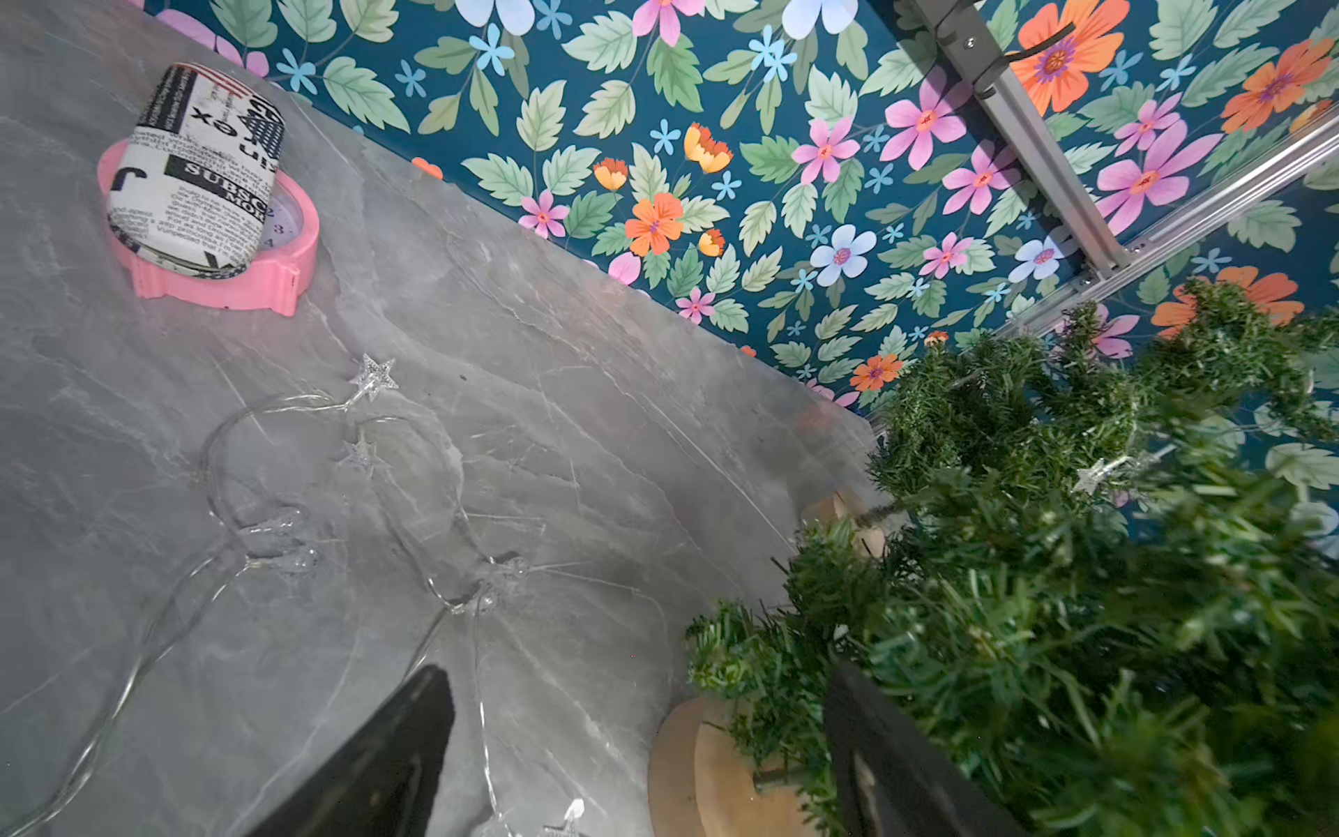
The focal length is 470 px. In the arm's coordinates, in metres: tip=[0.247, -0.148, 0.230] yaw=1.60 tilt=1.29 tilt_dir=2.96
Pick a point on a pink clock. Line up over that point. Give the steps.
Pink clock: at (272, 283)
Spot straight below the gripper: (378, 805)
Error right in the picture: about -0.162 m
Error up in the picture: about 0.244 m
Picture right, in the arm's axes = (cos(yaw), sin(yaw)) = (cos(1.60), sin(1.60)) = (-0.029, 1.000)
Picture up, in the arm's axes = (-sin(yaw), cos(yaw)) = (-1.000, -0.029)
Move = error right * picture right + error up * picture up = -0.162 * (-0.029, 1.000) + 0.244 * (-1.000, -0.029) = (-0.239, -0.169) m
New position = tip + move = (0.247, -0.148) + (-0.239, -0.169) = (0.008, -0.317) m
Length of the move = sqrt((-0.239)^2 + (-0.169)^2) = 0.293 m
Lined up before moving (within 0.02 m)? 0.293 >= 0.02, so no
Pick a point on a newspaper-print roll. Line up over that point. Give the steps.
Newspaper-print roll: at (188, 201)
Spot straight below the gripper: (378, 805)
Error right in the picture: about -0.195 m
Error up in the picture: about 0.222 m
Picture right, in the arm's axes = (cos(yaw), sin(yaw)) = (cos(1.60), sin(1.60)) = (-0.029, 1.000)
Picture up, in the arm's axes = (-sin(yaw), cos(yaw)) = (-1.000, -0.029)
Move = error right * picture right + error up * picture up = -0.195 * (-0.029, 1.000) + 0.222 * (-1.000, -0.029) = (-0.216, -0.201) m
New position = tip + move = (0.247, -0.148) + (-0.216, -0.201) = (0.031, -0.349) m
Length of the move = sqrt((-0.216)^2 + (-0.201)^2) = 0.295 m
Lined up before moving (within 0.02 m)? 0.295 >= 0.02, so no
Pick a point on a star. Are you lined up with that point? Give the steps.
Star: at (374, 376)
Spot straight below the gripper: (378, 805)
Error right in the picture: about -0.087 m
Error up in the picture: about 0.227 m
Picture right, in the arm's axes = (cos(yaw), sin(yaw)) = (cos(1.60), sin(1.60)) = (-0.029, 1.000)
Picture up, in the arm's axes = (-sin(yaw), cos(yaw)) = (-1.000, -0.029)
Move = error right * picture right + error up * picture up = -0.087 * (-0.029, 1.000) + 0.227 * (-1.000, -0.029) = (-0.224, -0.094) m
New position = tip + move = (0.247, -0.148) + (-0.224, -0.094) = (0.023, -0.242) m
Length of the move = sqrt((-0.224)^2 + (-0.094)^2) = 0.243 m
Lined up (within 0.02 m)? 0.243 >= 0.02, so no
